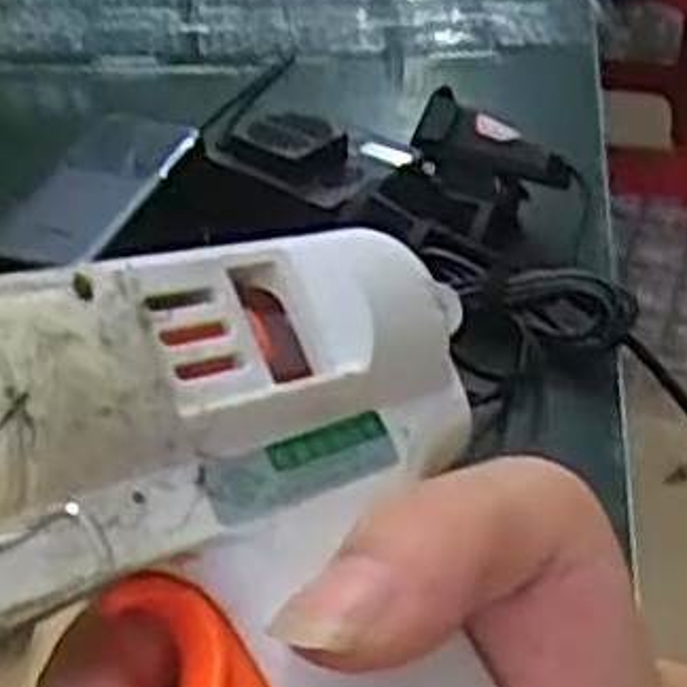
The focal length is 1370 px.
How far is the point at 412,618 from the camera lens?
0.657 feet

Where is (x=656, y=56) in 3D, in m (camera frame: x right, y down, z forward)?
(0.498, -0.454, 2.218)

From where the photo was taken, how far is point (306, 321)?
233 mm

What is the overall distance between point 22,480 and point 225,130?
47.0 centimetres

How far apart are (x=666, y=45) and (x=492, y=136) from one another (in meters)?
1.68

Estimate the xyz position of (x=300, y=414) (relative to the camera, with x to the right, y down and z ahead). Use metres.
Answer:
(-0.007, 0.012, 0.222)

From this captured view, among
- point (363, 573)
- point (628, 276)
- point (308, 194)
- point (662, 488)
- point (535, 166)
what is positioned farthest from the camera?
point (628, 276)

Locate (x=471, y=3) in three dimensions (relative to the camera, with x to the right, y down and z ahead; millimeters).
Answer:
(82, -216, 896)

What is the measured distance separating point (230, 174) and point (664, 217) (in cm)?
145.9

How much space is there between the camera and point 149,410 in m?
0.19

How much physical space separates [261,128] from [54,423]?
45.5cm

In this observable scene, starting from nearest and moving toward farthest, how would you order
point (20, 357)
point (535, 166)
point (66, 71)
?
point (20, 357), point (535, 166), point (66, 71)

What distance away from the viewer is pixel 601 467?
530 millimetres

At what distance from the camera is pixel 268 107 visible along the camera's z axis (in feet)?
2.14

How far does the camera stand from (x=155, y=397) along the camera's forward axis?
0.20m

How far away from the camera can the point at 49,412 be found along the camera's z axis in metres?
0.18

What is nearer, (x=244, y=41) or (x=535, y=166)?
(x=535, y=166)

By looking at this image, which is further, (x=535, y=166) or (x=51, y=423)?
(x=535, y=166)

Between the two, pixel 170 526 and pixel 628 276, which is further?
pixel 628 276

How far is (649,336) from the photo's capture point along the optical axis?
71.65 inches

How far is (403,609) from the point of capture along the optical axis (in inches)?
7.86

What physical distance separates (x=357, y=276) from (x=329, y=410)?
26 millimetres
